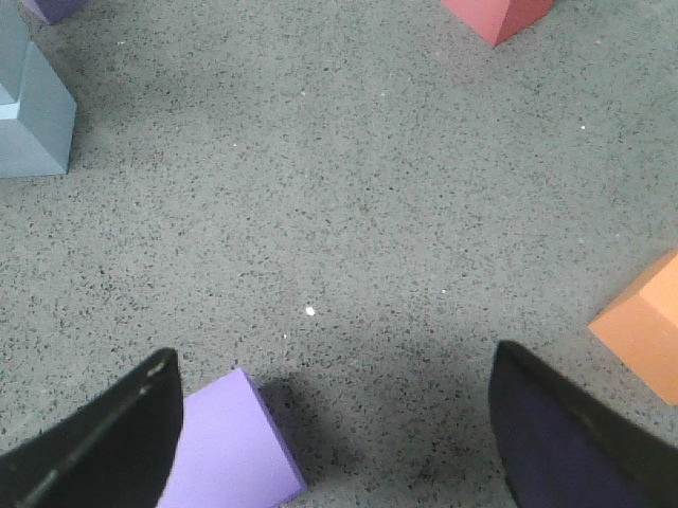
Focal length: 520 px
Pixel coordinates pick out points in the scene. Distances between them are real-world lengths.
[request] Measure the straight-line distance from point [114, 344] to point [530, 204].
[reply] ~27.7 cm
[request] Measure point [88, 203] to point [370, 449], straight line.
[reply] ~23.8 cm
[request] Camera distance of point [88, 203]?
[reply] ~34.9 cm
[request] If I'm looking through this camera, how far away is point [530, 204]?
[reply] ~35.1 cm
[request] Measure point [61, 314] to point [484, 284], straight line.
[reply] ~25.9 cm
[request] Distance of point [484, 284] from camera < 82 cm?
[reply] Yep
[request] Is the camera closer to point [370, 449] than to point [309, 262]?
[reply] Yep
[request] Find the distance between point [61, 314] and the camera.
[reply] ~31.7 cm
